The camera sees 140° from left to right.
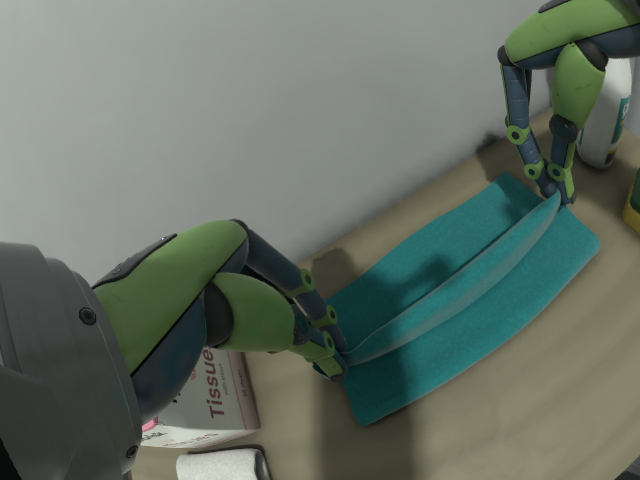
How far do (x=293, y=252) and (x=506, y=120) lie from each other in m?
0.259

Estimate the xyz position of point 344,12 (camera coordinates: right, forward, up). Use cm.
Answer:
(1.8, 14.0, 16.7)

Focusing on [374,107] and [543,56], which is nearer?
[543,56]

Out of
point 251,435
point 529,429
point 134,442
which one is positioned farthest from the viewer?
point 251,435

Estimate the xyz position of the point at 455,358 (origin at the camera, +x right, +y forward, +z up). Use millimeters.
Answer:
(103, 167, -90)

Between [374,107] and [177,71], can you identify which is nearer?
[177,71]

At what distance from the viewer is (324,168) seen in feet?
0.780

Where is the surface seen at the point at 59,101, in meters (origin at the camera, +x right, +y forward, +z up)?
(-0.205, 0.110, 0.109)

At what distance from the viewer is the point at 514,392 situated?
13.7 centimetres

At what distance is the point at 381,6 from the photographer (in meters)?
0.140

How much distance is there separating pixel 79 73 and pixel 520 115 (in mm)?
316

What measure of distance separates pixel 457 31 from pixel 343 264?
26.8 cm

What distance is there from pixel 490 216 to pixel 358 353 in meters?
0.182

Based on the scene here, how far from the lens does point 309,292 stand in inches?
6.42

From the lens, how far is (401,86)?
195 mm

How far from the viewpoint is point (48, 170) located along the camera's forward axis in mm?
139

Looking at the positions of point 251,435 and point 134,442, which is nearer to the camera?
point 134,442

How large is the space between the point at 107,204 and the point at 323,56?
0.757ft

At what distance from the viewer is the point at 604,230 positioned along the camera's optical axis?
14.4cm

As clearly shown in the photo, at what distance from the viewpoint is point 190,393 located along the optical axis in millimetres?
180

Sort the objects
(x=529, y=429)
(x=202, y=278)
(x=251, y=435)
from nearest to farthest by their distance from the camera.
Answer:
(x=202, y=278), (x=529, y=429), (x=251, y=435)

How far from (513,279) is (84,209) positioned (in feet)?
1.295

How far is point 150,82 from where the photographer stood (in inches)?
5.40
